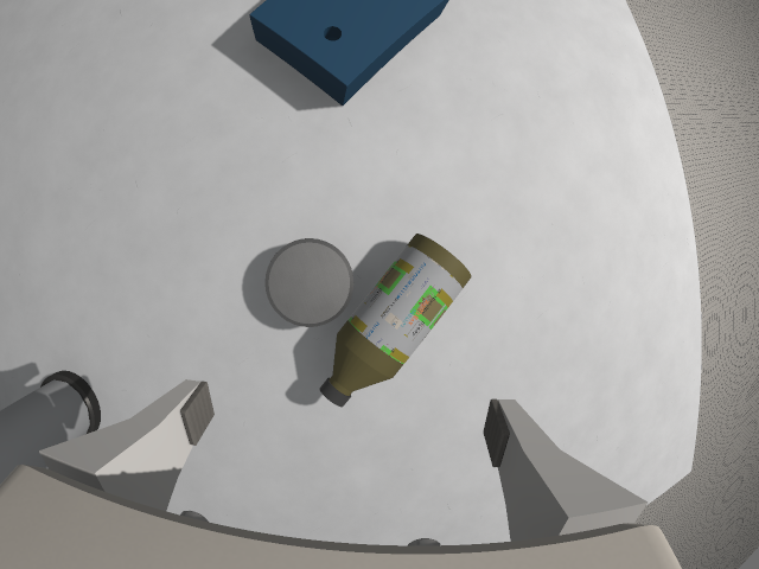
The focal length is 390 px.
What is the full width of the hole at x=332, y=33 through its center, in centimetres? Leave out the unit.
1.8
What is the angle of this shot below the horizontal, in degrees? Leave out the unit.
79
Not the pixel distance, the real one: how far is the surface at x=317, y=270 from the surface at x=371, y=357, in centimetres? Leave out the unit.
9.5
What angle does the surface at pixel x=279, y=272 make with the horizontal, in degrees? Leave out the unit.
0
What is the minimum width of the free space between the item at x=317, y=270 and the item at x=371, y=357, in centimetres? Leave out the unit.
0.9
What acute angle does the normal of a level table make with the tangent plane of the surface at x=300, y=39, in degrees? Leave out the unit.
89
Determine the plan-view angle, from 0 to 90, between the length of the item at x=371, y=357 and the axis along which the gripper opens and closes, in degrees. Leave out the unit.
54
